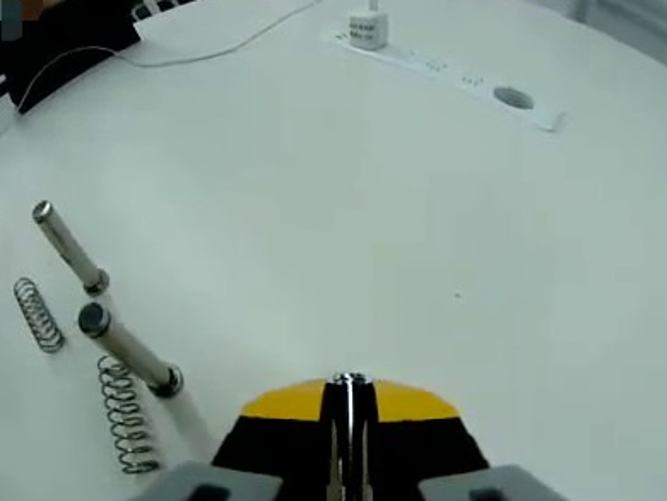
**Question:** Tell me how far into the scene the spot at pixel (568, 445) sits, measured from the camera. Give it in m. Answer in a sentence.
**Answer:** The depth is 0.11 m.

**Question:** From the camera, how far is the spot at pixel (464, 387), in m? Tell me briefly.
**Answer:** 0.13 m.

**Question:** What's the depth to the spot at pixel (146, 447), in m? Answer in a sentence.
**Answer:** The spot at pixel (146, 447) sits about 0.12 m away.

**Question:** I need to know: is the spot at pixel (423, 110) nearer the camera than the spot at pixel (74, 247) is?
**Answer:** No

